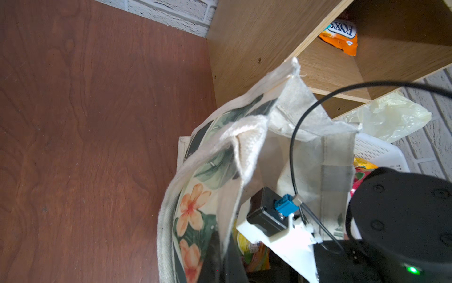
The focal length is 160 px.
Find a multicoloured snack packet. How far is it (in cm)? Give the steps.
Pixel: (339, 34)
Opposite edges: (336, 47), (350, 22)
Size in the image = √((350 − 336)² + (47 − 22)²) = 29 px
Actual size ≈ 6.3 cm
Distance from the camera = focal length × actual size / size in the image = 160 × 6.3 / 29 = 34.8 cm
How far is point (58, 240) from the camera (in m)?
0.22
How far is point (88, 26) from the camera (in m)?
0.32
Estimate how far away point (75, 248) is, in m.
0.23
